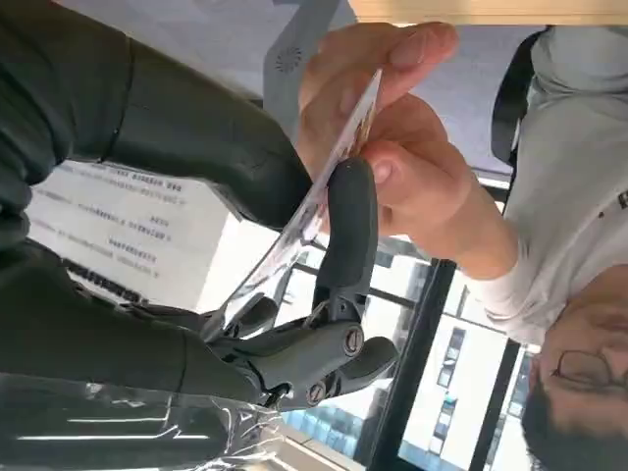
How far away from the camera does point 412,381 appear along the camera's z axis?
316.8cm

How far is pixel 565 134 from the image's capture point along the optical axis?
73.4 centimetres

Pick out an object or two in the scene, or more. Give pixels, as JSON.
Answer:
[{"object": "card", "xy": [316, 208]}]

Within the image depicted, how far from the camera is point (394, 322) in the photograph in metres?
3.61

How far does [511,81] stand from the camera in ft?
2.84

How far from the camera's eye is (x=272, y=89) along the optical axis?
1.33 m
